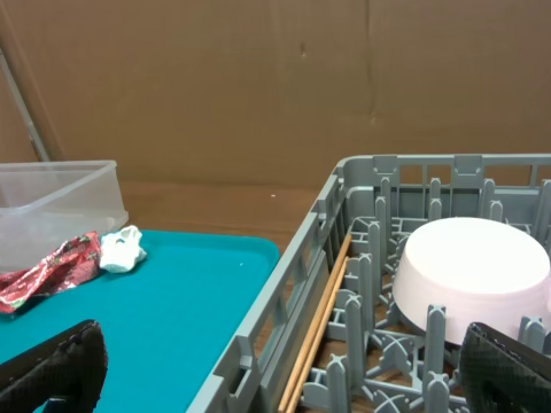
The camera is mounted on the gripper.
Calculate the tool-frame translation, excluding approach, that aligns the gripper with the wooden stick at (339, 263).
5.9 cm right and 14.9 cm down
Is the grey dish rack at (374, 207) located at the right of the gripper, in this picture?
yes
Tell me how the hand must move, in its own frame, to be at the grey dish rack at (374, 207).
11.2 cm right, 12.0 cm down and 34.3 cm forward
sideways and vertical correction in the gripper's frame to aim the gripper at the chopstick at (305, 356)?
1.8 cm right and 15.3 cm down
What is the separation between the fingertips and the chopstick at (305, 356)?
approximately 20.8 cm
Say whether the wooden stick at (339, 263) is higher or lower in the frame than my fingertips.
higher
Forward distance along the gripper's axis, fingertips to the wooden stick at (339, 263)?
approximately 26.3 cm
